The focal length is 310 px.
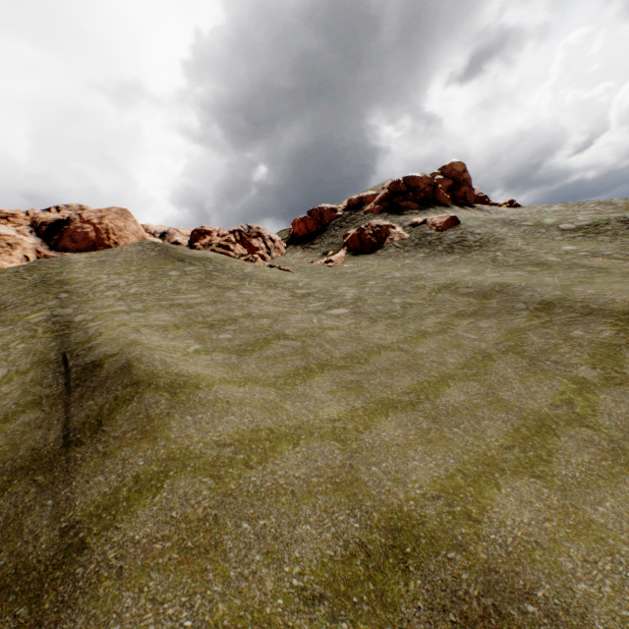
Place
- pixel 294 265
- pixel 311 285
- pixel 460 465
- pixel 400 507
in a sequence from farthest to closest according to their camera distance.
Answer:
1. pixel 294 265
2. pixel 311 285
3. pixel 460 465
4. pixel 400 507

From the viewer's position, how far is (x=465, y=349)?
13648mm

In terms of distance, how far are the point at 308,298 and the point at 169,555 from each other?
17.7 metres

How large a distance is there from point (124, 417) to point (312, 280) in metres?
19.7

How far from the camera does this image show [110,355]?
11.2 meters

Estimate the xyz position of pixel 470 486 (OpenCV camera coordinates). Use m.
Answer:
(3.40, 3.77, 6.87)

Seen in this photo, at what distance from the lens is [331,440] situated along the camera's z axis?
804 centimetres

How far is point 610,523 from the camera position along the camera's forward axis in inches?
239

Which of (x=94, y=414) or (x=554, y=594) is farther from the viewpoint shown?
(x=94, y=414)

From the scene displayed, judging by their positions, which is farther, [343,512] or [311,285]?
[311,285]

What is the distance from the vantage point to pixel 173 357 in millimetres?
11219

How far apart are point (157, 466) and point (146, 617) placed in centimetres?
266

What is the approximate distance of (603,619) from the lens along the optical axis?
466 centimetres

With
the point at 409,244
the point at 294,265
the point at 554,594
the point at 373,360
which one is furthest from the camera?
the point at 294,265

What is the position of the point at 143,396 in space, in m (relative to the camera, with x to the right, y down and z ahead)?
(-4.71, 2.26, 8.68)

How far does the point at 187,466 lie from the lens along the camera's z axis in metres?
6.63

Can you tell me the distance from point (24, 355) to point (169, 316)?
5.87 meters

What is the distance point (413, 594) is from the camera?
16.9ft

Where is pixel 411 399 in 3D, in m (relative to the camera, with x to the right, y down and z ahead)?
(3.15, 2.77, 10.23)

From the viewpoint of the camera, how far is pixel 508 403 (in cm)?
990

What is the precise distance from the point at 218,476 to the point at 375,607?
3.55 m

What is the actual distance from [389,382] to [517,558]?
20.1 feet
